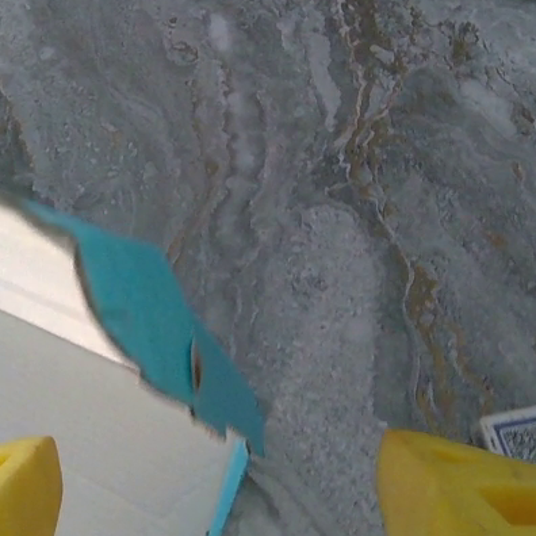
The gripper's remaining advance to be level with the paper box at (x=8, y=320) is 6 in.
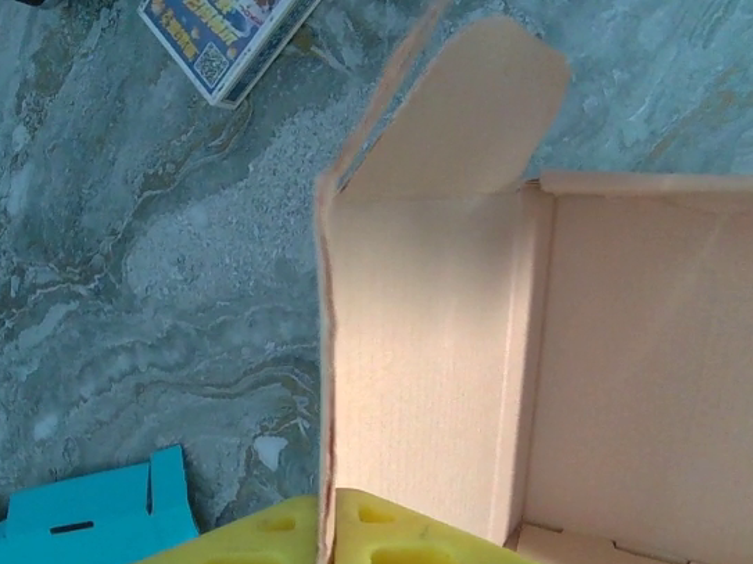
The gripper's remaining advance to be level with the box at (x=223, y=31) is 7 in.
